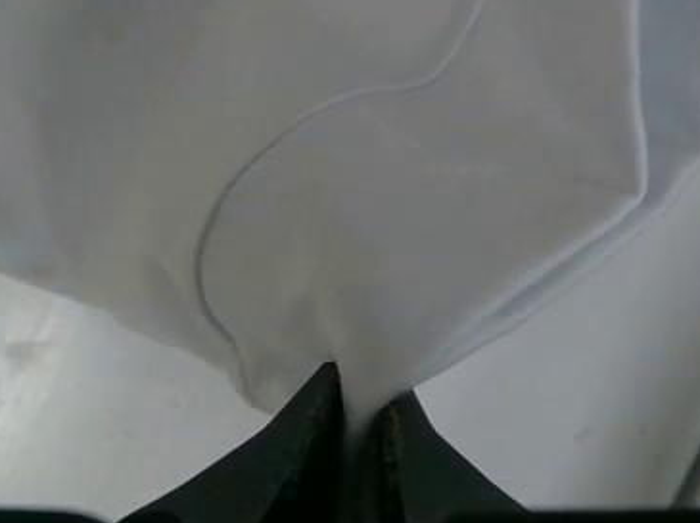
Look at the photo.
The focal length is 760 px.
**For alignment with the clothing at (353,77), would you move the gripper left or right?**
left

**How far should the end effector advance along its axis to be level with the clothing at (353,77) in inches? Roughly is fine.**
7 in

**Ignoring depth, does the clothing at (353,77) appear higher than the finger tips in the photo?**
yes

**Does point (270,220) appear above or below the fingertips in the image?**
above

